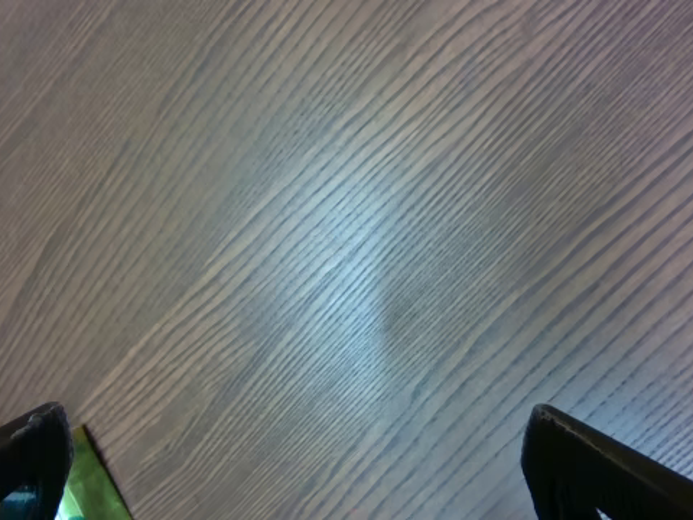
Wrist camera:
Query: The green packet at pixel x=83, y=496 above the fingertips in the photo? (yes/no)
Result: no
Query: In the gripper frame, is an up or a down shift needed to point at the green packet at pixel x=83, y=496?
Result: down
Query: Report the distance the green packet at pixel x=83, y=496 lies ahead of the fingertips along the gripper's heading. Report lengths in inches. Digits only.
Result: 7.5
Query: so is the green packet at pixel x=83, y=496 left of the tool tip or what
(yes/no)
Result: yes
